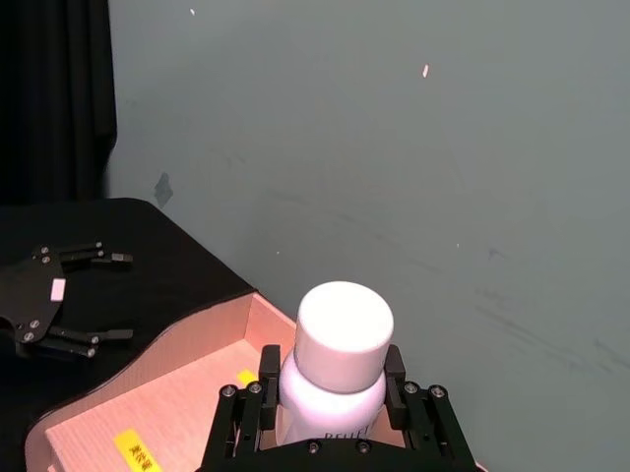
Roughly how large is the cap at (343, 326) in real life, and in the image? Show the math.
Real size ~ 3.9 cm
Opposite edges: (328, 390), (354, 283)
Size in the image = sqrt((354 - 328)**2 + (390 - 283)**2) = 110 px
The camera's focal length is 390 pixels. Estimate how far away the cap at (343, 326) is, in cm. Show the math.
Distance = focal length * real size / size in the image = 390 * 3.9 / 110 = 13.8 cm
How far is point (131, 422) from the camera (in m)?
0.275
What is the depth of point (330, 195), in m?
0.493
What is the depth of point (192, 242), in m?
0.709
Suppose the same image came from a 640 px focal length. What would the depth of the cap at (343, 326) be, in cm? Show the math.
Distance = focal length * real size / size in the image = 640 * 3.9 / 110 = 22.7 cm
